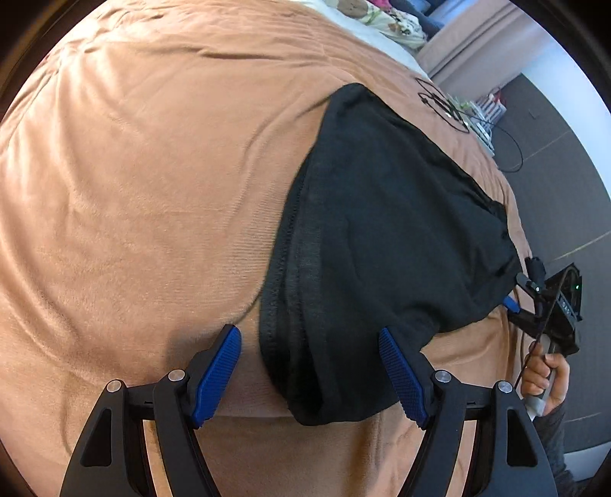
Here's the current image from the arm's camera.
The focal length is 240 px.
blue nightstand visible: 0
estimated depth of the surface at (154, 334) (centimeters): 9
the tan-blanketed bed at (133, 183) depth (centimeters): 10
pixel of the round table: not in view
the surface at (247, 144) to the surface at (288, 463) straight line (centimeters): 20
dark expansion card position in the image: no dark expansion card visible
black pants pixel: (366, 237)
